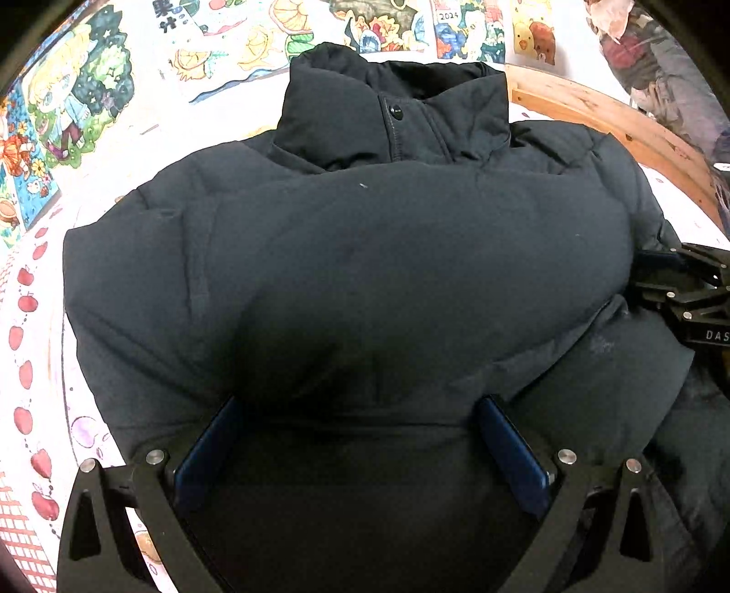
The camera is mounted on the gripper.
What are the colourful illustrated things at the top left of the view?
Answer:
Pictures or prints with cartoon-style drawings
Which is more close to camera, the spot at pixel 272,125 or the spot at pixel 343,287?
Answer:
That would be the spot at pixel 343,287.
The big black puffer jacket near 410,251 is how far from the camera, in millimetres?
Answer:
96 millimeters.
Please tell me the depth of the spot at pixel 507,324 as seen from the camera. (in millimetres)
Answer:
Looks like 93 millimeters.
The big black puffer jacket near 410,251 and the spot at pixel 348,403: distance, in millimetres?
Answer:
That's roughly 57 millimeters.
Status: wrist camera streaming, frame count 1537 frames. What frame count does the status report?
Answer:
1537 frames
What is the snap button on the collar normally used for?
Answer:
Fastening the collar closed
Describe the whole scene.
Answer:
A folded black garment with a high collar fills most of the view, lying on a light surface decorated with red fruit shapes. Colourful illustrated pictures are visible behind it, along with a curved wooden edge at the upper right. Dark gripper fingers with blue inner pads reach in from the bottom, and another dark gripper shows at the right.
